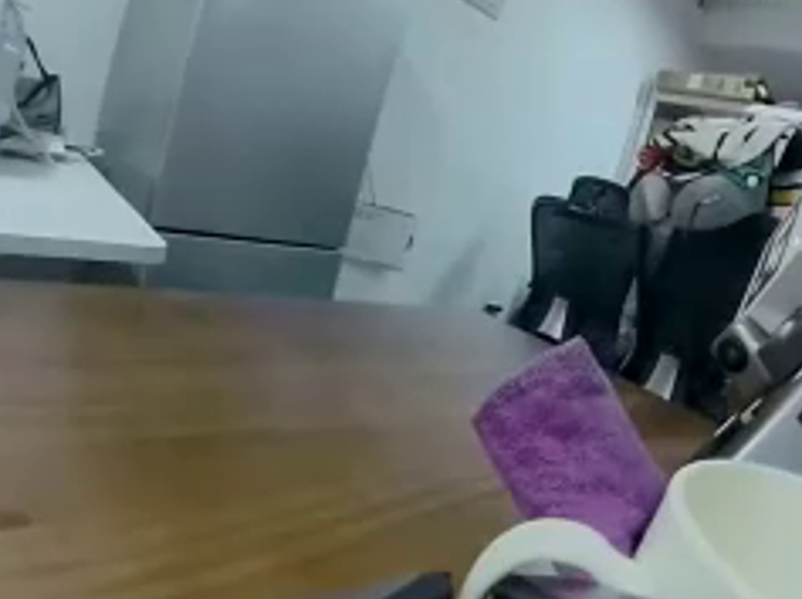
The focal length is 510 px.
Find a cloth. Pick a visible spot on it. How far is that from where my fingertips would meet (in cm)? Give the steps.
Where the fingertips would meet: pixel (502, 559), depth ≈ 11.0 cm
Cloth: pixel (560, 434), depth ≈ 16.7 cm
Forward = object depth - fingertip depth = 16.7 - 11.0 = 5.7 cm
Right of the fingertips ≈ 2.3 cm
Down from the fingertips ≈ -1.7 cm
Distance = sqrt(forward^2 + right^2 + down^2) = sqrt(5.7^2 + 2.3^2 + (-1.7)^2) = 6.4 cm
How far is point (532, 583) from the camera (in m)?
0.099
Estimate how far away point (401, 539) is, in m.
0.204
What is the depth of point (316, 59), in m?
1.055
